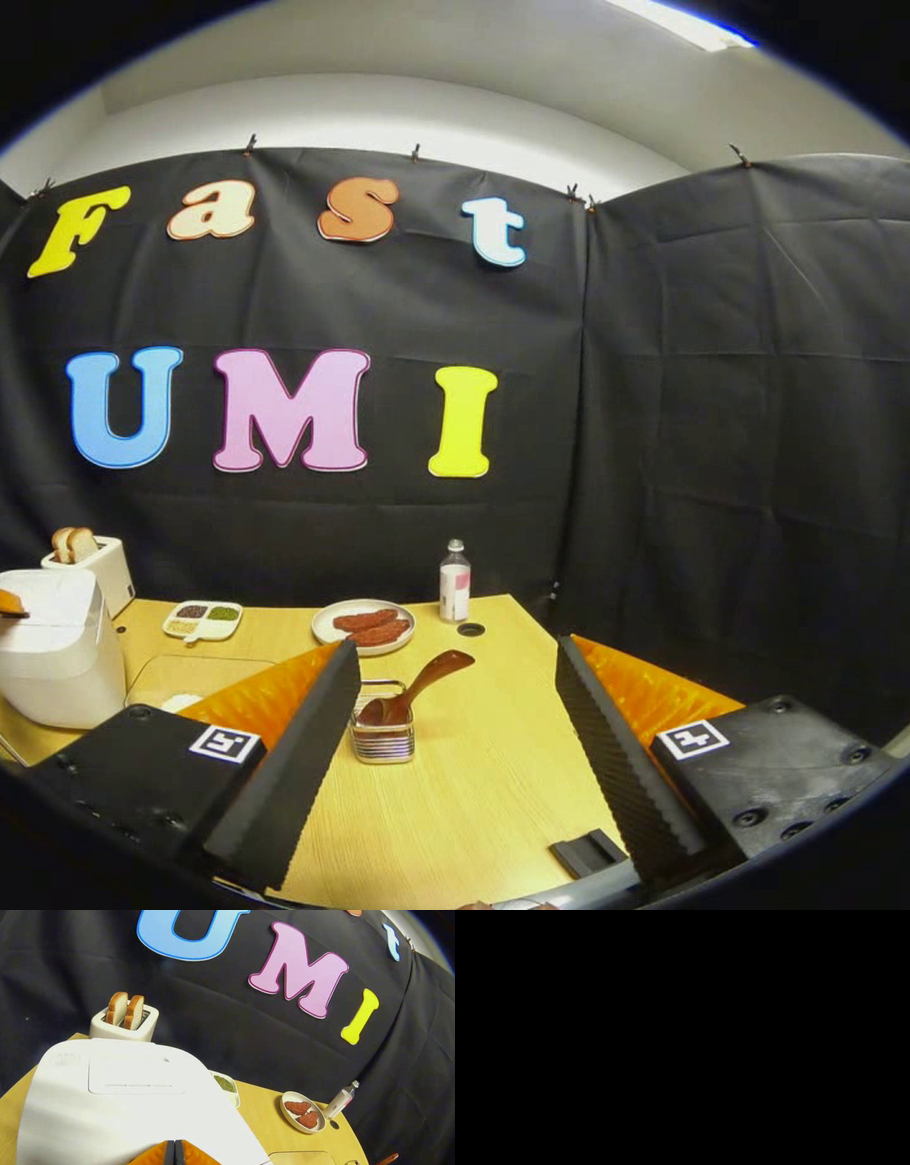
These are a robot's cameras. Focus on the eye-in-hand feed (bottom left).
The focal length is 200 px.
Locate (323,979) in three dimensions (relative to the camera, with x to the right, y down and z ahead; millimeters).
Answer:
(364, -241, 634)

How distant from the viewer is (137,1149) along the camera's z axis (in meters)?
0.122

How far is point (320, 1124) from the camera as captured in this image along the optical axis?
59.3 cm

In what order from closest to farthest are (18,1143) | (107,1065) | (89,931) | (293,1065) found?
(18,1143) → (107,1065) → (89,931) → (293,1065)

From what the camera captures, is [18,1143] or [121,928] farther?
[121,928]

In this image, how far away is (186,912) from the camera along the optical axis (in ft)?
1.560

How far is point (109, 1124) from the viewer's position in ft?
0.430

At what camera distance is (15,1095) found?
0.644 ft

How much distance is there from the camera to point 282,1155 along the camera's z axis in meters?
0.288

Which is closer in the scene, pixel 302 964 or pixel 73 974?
pixel 73 974

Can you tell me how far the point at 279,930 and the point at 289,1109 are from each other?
0.663m

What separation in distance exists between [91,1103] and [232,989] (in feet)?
1.755

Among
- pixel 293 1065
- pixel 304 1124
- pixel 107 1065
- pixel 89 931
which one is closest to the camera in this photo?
pixel 107 1065

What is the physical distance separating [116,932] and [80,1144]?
2.021 ft

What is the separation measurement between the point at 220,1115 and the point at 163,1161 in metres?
0.109

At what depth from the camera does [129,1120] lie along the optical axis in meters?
0.146

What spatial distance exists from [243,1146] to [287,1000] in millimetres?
574

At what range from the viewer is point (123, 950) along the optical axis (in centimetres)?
47.9

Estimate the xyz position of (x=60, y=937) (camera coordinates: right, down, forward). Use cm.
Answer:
(-47.1, -39.2, 37.5)

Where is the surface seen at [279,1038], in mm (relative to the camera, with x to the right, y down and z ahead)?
(186, -1, 688)

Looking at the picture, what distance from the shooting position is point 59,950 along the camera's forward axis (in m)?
0.394

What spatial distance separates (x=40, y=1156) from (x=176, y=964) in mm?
582
